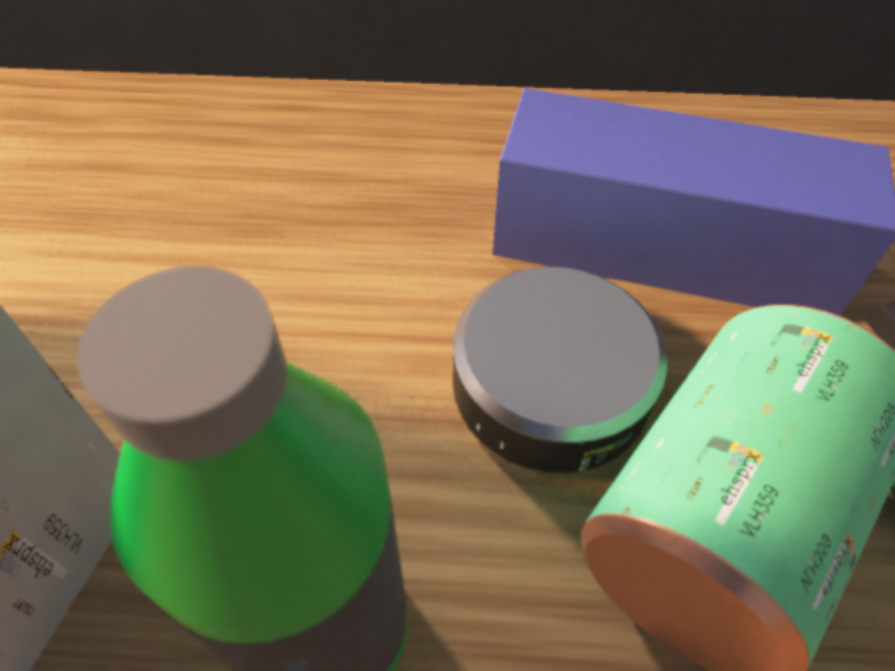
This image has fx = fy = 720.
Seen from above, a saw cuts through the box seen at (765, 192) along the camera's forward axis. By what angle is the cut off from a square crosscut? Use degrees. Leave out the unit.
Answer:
15
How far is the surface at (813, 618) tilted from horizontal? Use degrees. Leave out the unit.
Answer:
52
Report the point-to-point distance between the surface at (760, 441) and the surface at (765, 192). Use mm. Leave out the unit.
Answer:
127
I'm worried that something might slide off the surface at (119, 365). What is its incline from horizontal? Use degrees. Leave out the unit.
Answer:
0
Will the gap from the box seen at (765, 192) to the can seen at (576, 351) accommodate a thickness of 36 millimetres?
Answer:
No
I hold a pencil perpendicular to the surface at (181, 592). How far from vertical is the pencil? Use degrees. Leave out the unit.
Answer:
65
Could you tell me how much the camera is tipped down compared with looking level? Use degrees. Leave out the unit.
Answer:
54
